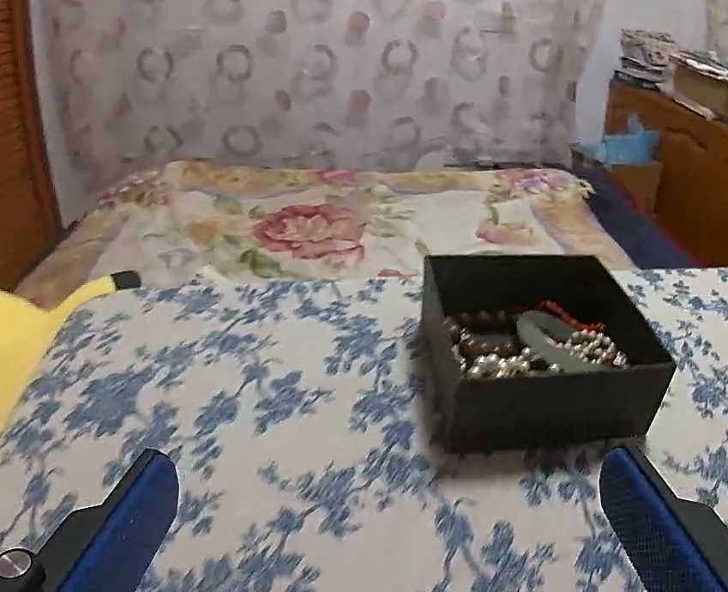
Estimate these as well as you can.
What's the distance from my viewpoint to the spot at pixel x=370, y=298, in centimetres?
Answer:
41.5 centimetres
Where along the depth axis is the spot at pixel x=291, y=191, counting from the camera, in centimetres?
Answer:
136.3 centimetres
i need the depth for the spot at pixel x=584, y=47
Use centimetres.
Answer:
194.4 centimetres
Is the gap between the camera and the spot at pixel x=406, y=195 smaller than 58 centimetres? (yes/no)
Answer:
no
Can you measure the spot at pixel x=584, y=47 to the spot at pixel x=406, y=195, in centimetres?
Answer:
130.3 centimetres
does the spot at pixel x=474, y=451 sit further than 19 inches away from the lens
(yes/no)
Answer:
no
